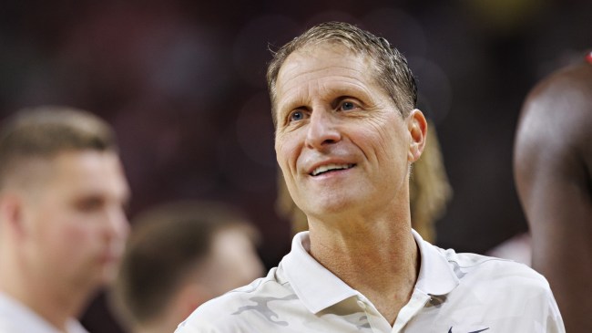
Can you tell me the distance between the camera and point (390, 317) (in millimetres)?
4516

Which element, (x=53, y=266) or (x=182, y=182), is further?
(x=182, y=182)

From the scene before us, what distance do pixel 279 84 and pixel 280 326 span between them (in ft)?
2.38

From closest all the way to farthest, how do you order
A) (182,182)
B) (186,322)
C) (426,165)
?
(186,322), (426,165), (182,182)

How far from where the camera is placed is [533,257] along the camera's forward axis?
18.2 ft

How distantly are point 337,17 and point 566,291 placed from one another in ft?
35.6

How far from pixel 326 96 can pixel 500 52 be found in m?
11.7

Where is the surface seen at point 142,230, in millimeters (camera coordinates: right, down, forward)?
(-822, 341, 10031)

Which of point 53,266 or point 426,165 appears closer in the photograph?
point 426,165

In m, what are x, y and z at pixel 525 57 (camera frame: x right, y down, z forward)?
(1.94, -0.93, 15.87)

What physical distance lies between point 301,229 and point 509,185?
8.55 meters

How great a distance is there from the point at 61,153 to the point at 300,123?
4.47 metres

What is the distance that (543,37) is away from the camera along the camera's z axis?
51.8 feet

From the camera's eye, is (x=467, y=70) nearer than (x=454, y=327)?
No

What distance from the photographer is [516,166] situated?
18.9ft

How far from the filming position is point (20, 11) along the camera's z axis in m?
16.1

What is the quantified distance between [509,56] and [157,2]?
10.2 ft

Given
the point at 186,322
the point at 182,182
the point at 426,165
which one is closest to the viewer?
the point at 186,322

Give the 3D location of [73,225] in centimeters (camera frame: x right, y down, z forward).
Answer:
(-102, 27, 862)

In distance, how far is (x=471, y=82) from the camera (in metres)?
15.8

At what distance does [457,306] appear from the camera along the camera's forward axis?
4617 mm

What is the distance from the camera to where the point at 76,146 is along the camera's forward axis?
905 centimetres

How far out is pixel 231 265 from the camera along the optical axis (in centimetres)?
949
